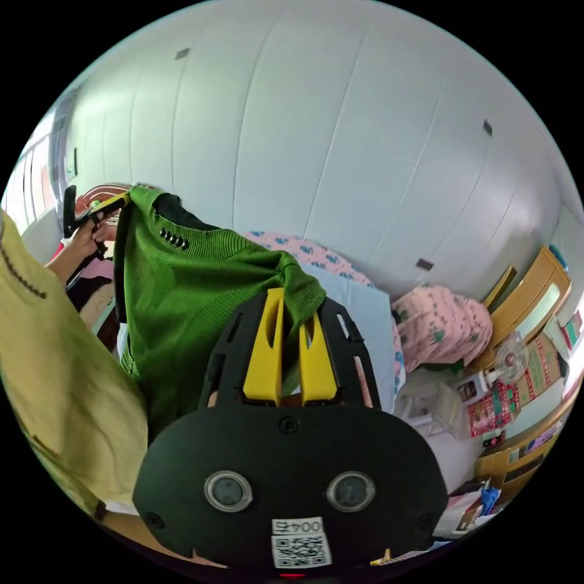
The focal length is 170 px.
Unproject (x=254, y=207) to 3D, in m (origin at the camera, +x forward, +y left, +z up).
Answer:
(0.877, 0.213, 0.493)

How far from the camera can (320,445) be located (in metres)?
0.039

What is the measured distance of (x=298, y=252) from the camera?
1010 millimetres

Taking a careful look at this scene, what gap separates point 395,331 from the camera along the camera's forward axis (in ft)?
2.403

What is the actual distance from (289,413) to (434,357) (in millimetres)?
1433

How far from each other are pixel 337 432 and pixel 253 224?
1051 mm

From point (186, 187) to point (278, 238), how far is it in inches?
26.31

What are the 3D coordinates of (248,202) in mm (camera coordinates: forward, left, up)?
(857, 245, 516)

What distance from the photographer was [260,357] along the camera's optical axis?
7.0 centimetres

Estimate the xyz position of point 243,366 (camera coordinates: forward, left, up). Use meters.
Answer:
(0.066, 0.021, -0.031)

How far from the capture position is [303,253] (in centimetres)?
101.0

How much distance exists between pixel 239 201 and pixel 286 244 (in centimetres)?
37.5

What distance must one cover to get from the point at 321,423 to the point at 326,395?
1.5 centimetres

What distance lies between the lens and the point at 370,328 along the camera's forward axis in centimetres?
73.3

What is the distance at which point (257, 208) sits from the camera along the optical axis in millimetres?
880

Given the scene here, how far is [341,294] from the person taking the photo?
0.867 meters

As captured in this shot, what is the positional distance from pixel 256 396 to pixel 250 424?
0.047 feet

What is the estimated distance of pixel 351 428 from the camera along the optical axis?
0.042 meters
